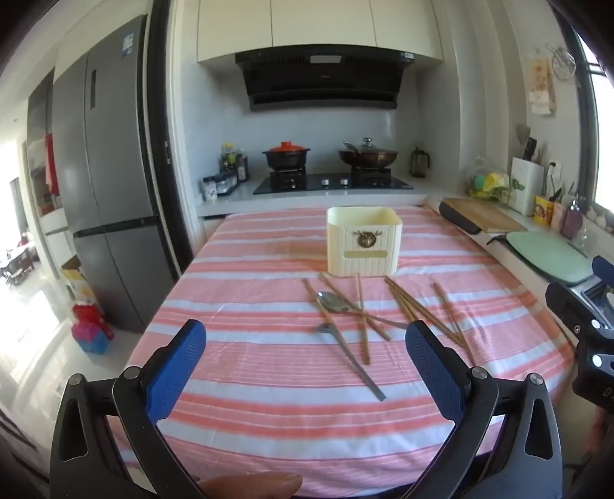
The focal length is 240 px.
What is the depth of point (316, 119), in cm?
128.1
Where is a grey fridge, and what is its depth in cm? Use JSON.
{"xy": [131, 257], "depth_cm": 99.5}
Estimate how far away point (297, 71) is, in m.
0.985
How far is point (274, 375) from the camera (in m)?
0.307
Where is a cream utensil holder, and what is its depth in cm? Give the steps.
Pixel: (363, 236)
Opposite edges: (327, 241), (400, 241)
Span in pixels = 400 - 327 = 73 px
True span ≈ 15.6 cm
Distance = focal length · true span / span in pixels = 240 · 15.6 / 73 = 51.3 cm
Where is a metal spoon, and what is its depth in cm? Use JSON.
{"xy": [329, 328], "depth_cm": 38.7}
